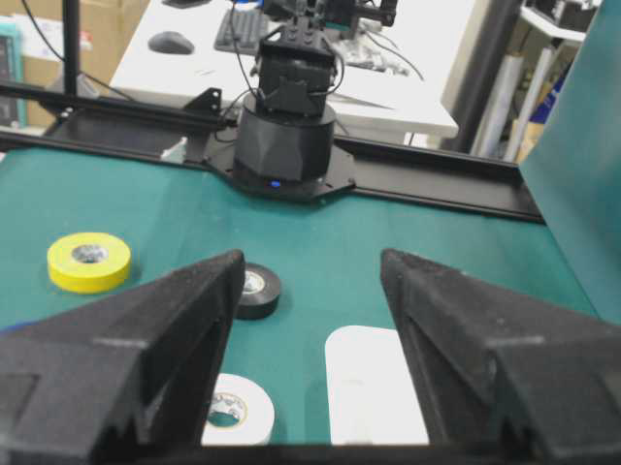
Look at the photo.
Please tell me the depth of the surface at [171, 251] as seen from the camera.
65.5 cm.
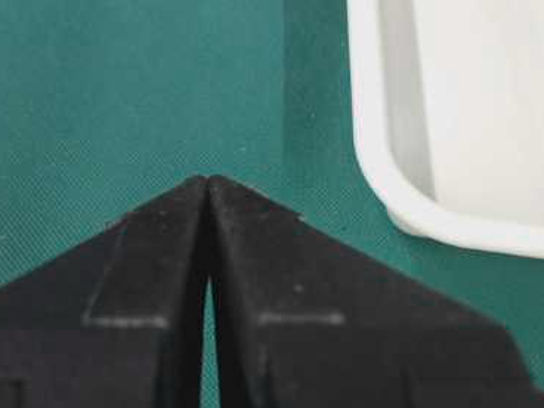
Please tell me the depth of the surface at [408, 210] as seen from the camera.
26.5 cm.
